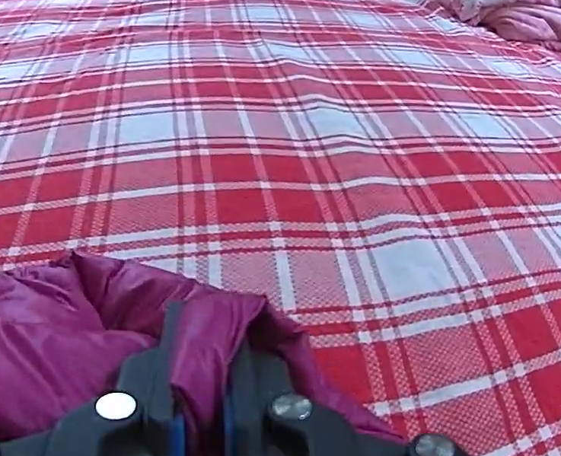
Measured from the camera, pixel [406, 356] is 23 centimetres away.
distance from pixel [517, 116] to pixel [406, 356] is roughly 36 centimetres
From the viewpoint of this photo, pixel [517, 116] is 47 centimetres away.
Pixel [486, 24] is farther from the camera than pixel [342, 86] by 28 centimetres.
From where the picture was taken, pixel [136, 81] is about 43 centimetres away.
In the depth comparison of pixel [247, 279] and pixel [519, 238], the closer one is pixel [247, 279].
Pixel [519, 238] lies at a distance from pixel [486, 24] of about 61 centimetres.
